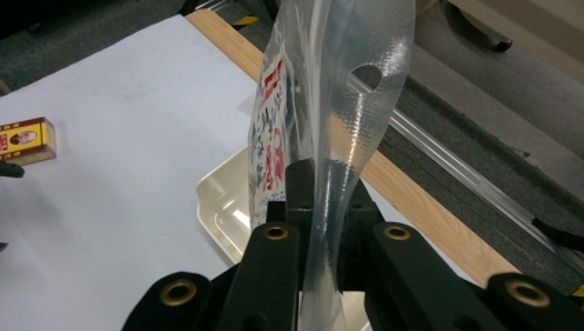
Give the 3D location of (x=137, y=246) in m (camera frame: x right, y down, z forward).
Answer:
(-0.202, 0.106, 0.389)

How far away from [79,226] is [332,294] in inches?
17.06

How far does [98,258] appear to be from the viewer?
0.378m

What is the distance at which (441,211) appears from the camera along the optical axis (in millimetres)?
468

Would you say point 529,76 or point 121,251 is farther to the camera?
point 529,76

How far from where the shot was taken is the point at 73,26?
4.401 feet

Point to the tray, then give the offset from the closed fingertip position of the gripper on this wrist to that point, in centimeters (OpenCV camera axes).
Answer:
[221,200], offset (-10.3, 4.1, 29.0)

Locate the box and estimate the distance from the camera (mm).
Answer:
(26, 138), 415 mm

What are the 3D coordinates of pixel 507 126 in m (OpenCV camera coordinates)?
(0.946, -0.170, 1.300)

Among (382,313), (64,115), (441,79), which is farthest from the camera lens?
(441,79)

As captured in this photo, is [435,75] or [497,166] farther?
[435,75]

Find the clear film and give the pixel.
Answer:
(324,104)

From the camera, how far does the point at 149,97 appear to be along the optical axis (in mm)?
493

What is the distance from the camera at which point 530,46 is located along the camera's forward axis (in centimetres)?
105.3

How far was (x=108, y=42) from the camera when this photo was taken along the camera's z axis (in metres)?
1.323

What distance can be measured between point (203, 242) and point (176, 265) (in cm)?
4.2

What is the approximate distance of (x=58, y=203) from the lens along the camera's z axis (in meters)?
0.404

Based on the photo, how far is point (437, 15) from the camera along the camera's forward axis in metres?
1.594

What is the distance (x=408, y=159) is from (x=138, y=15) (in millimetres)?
1392

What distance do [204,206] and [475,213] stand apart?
1.093m
